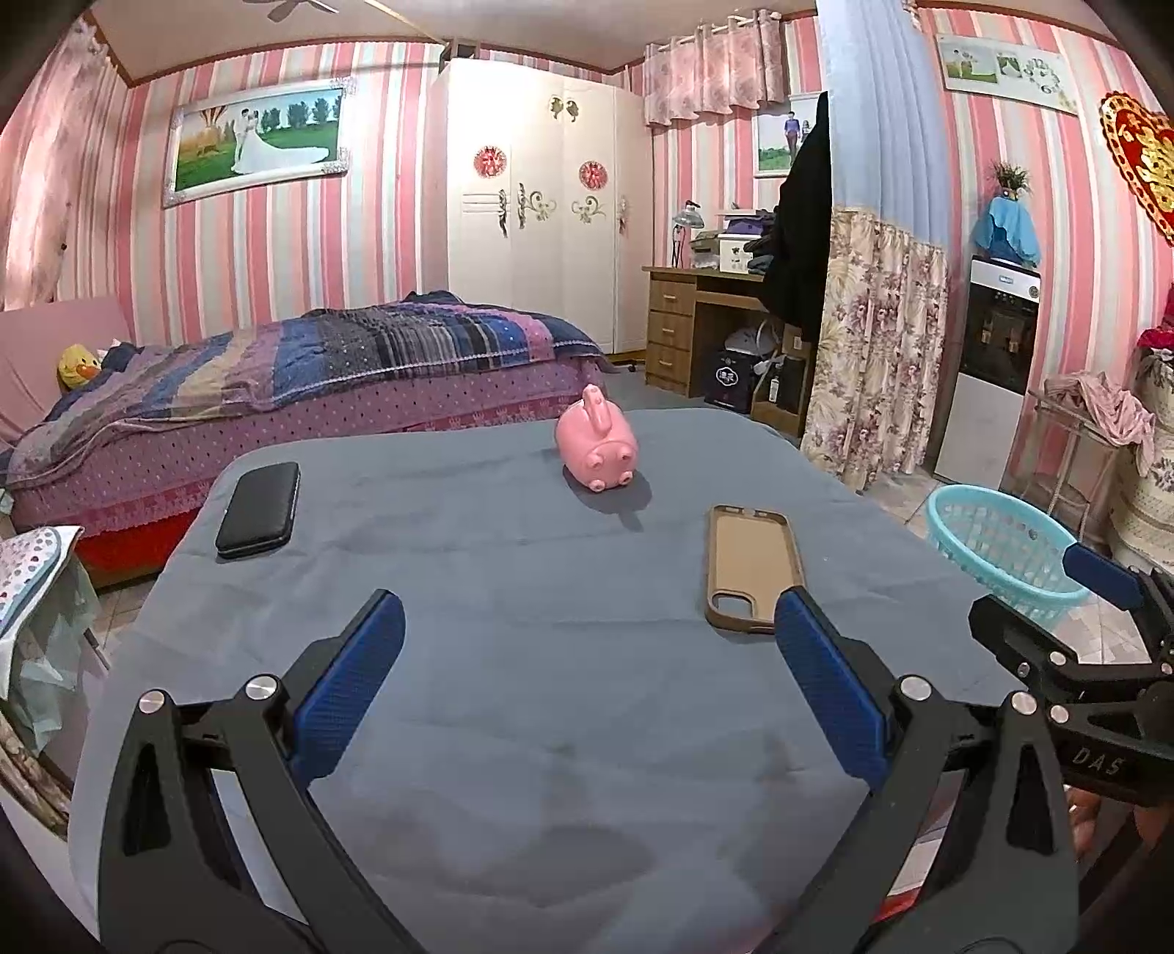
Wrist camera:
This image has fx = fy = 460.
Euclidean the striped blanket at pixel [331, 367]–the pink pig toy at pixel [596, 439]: 97.0cm
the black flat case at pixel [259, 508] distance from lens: 36.0cm
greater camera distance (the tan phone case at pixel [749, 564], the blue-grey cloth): the tan phone case
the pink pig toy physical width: 7.5cm
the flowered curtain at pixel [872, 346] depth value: 115.0cm
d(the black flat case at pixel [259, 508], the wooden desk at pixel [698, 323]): 238.6cm
